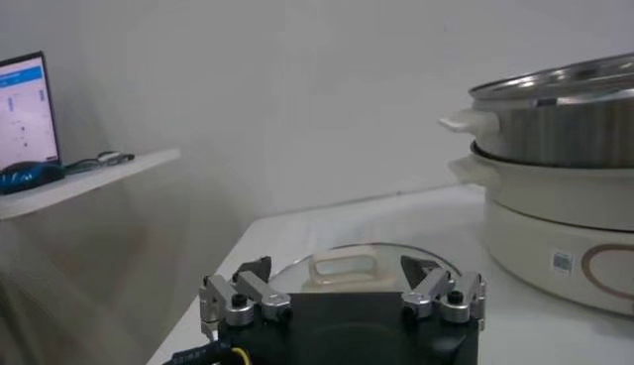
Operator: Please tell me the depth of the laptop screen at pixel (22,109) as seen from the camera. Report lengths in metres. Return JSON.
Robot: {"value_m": 0.693}
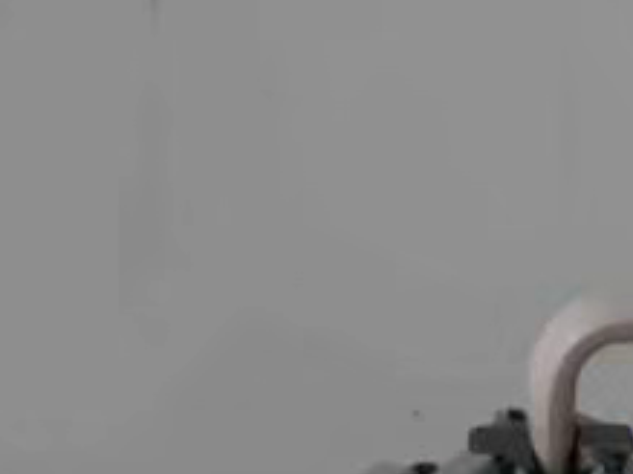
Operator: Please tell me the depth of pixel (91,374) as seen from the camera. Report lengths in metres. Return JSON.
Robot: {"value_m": 0.547}
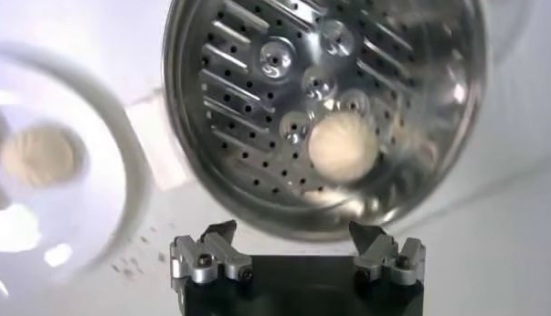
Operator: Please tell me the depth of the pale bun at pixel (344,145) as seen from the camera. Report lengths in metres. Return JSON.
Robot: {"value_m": 0.304}
